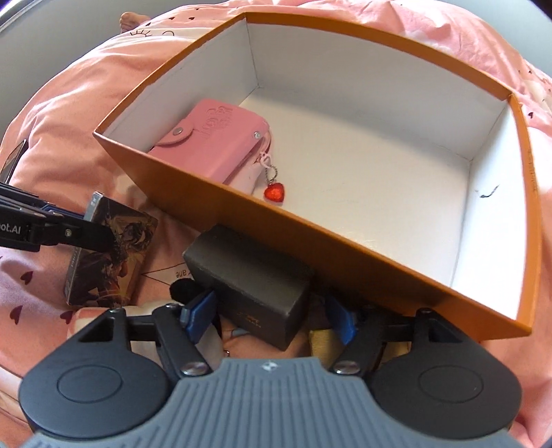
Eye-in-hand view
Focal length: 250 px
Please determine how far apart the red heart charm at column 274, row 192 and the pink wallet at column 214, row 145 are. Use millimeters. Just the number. 69
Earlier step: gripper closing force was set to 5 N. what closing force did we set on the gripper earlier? The gripper closing force was set to 5 N.
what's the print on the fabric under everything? dark leaves and sprigs
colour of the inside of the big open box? white
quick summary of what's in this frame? A large open box with a pink item inside sits on patterned fabric, with several dark items beside it and black gripper parts in view.
